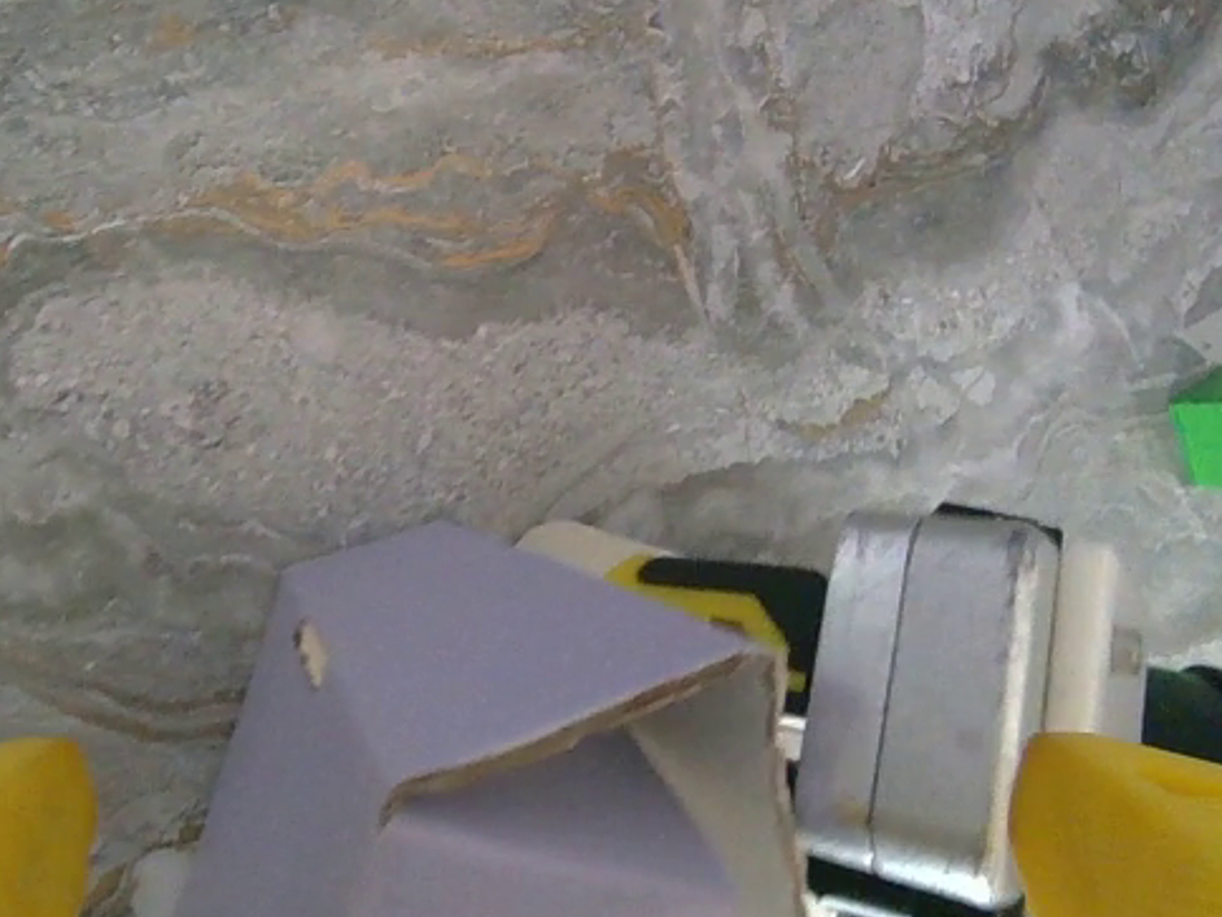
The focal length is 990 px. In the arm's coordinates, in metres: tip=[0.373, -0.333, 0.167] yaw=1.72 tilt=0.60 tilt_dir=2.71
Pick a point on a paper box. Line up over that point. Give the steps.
Paper box: pixel (475, 824)
Going straight down, the gripper lands at: (325, 599)
Error right in the image ≈ -0.005 m (as if seen from straight overhead; perspective puts the point's pixel right of the landing spot)
Error up in the image ≈ -0.006 m
Image right, in the arm's axes = (cos(yaw), sin(yaw)) = (cos(1.72), sin(1.72)) = (-0.149, 0.989)
Image up, in the arm's axes = (-sin(yaw), cos(yaw)) = (-0.989, -0.149)
Move = error right × image right + error up × image up = -0.005 × (-0.149, 0.989) + (-0.006) × (-0.989, -0.149) = (0.007, -0.004) m
Target = tip + move = (0.373, -0.333) + (0.007, -0.004) = (0.380, -0.337) m
Length of the move = √(0.007² + (-0.004)²) = 0.008 m
Lined up before the move (within 0.02 m)? 0.008 < 0.02, so yes
